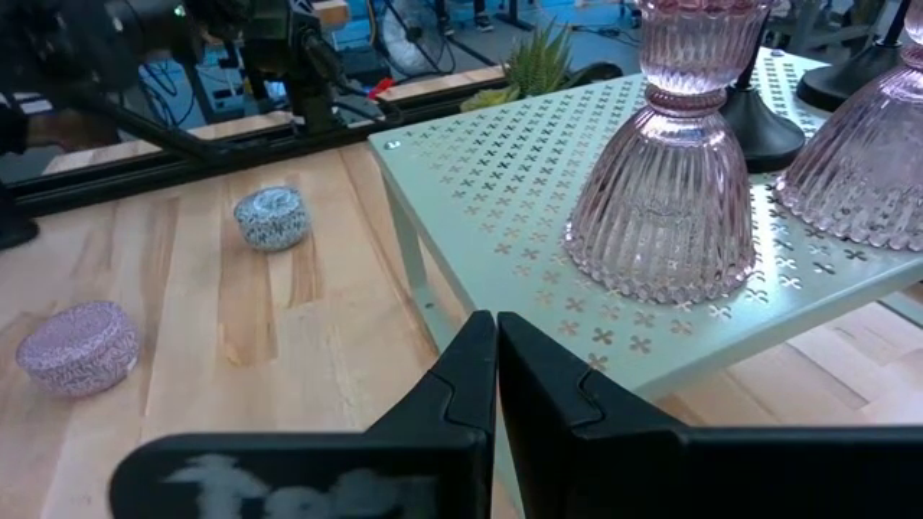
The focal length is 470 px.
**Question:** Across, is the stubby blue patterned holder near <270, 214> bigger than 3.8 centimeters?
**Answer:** Yes.

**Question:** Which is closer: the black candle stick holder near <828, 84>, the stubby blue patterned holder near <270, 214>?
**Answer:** The black candle stick holder.

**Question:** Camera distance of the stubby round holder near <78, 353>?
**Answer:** Approximately 0.298 meters.

